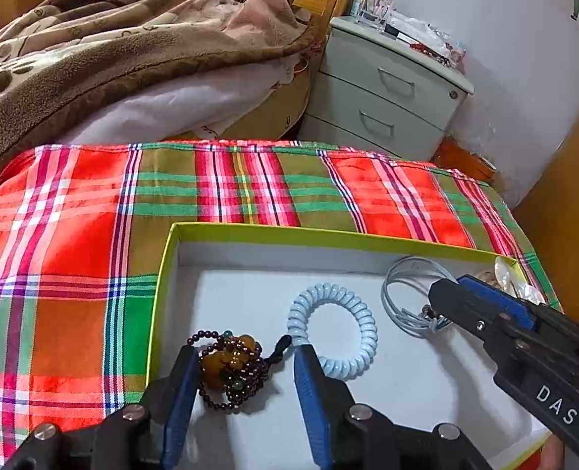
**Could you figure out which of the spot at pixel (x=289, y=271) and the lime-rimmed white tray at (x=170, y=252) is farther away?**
spot at pixel (x=289, y=271)

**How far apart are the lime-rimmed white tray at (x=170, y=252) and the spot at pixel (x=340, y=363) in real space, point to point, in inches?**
4.0

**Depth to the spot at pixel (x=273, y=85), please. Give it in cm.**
61.7

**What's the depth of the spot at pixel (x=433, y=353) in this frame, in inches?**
6.7

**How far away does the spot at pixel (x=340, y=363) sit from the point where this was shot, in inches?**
5.8

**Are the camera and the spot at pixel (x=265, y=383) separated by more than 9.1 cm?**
yes

